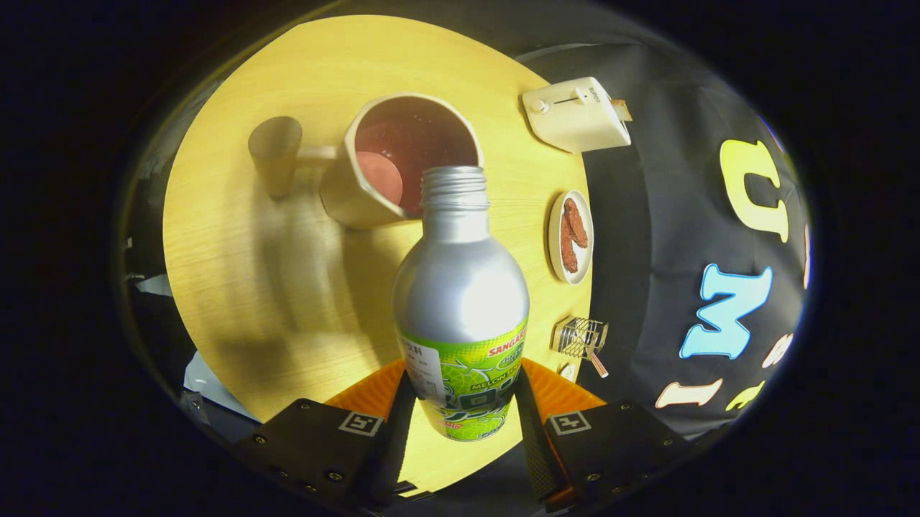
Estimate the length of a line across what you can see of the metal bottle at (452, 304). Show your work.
True span: about 5.6 cm
Opposite edges: (395, 321), (526, 284)
Apparent span = sqrt((526 - 395)^2 + (321 - 284)^2) = 136 px
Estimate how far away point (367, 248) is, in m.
0.21
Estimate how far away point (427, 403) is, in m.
0.11
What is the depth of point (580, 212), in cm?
46.3
